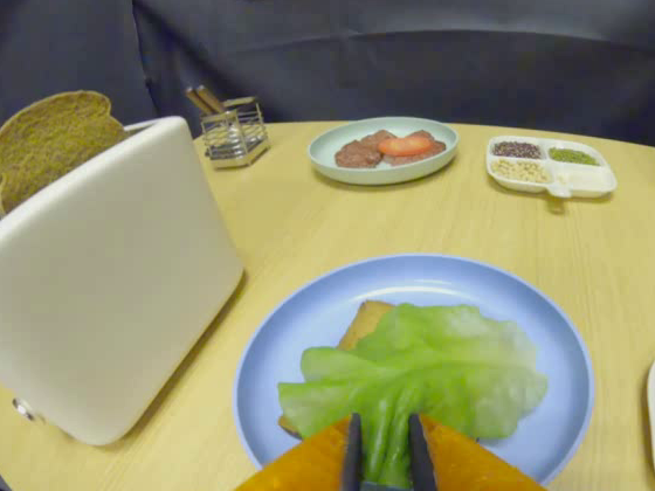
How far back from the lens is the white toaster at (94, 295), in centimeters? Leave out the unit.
18.1
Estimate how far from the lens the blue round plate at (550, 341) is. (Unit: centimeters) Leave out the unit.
19.1
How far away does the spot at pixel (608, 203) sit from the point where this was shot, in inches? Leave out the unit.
13.4
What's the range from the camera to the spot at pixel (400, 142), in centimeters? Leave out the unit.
48.4
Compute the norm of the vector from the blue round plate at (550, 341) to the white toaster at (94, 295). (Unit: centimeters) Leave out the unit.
26.9
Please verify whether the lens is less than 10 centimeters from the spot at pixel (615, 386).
Nope
